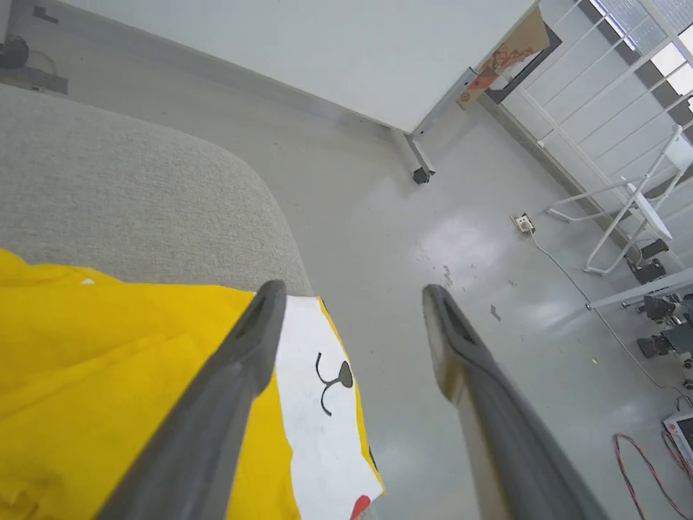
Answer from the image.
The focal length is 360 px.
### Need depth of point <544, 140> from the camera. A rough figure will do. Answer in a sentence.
I'd estimate 8 ft.

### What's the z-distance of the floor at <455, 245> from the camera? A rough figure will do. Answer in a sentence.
I'd estimate 4 ft.

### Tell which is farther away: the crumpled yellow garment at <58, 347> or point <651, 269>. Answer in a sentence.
Point <651, 269> is the more distant one.

